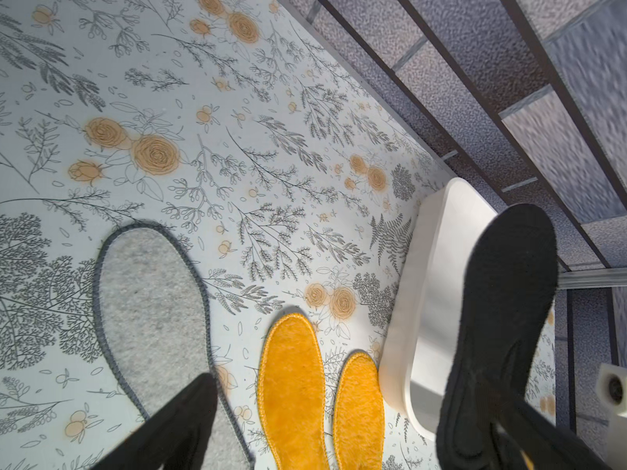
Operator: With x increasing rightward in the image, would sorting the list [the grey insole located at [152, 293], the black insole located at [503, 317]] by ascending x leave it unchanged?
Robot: yes
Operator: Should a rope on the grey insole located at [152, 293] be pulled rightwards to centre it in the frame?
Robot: yes
